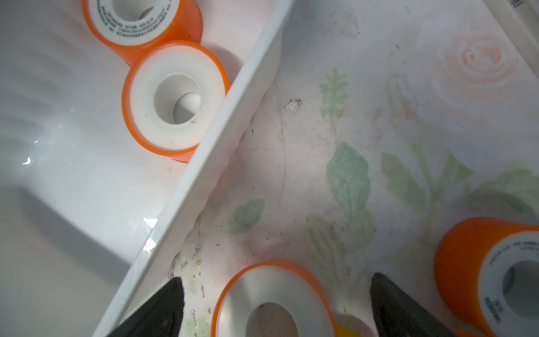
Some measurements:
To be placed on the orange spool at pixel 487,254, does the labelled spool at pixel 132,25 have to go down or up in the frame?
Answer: down
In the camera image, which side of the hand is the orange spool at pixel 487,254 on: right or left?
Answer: right
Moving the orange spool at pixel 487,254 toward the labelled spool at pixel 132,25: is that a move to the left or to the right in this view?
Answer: left
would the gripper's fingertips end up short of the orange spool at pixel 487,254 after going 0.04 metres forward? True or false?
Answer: false
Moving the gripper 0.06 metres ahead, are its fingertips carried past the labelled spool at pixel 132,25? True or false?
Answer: false
